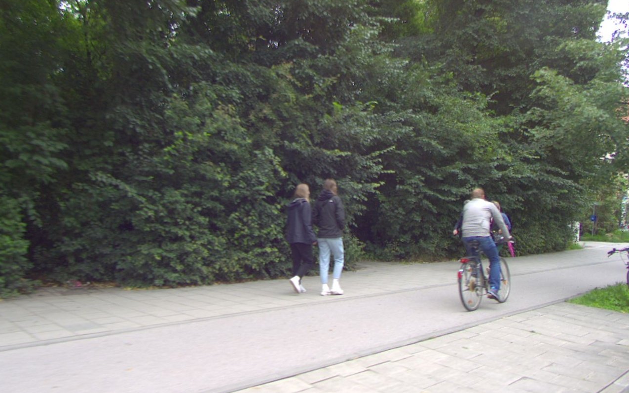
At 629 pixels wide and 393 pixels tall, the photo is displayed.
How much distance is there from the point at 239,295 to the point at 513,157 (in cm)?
1062

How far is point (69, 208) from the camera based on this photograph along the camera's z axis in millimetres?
7914

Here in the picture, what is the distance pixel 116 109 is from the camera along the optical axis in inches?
312

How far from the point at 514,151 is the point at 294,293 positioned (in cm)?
1198

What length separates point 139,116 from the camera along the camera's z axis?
8.22 meters

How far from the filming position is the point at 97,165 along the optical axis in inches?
316

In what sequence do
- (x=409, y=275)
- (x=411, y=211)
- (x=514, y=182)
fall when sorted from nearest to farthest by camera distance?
1. (x=409, y=275)
2. (x=411, y=211)
3. (x=514, y=182)

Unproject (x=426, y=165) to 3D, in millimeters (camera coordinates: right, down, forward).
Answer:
(3151, -839, 14431)

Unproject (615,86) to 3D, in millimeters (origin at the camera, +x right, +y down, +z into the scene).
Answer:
(4818, -1696, 8624)

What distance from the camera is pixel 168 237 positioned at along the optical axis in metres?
8.22

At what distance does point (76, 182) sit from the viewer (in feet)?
24.9

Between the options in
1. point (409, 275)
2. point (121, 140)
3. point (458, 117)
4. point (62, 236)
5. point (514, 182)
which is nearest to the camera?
point (62, 236)

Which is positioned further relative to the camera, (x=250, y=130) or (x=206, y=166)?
(x=250, y=130)

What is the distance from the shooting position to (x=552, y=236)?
1929 centimetres

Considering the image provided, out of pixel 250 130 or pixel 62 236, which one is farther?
pixel 250 130

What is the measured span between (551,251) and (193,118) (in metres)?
16.7

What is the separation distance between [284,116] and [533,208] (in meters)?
12.9

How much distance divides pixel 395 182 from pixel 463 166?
232cm

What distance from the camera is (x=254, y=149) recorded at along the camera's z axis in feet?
31.1

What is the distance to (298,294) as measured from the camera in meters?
7.45

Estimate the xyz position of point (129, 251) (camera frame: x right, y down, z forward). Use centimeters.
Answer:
(-315, 90, 801)

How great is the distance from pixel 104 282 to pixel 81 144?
2.39 m
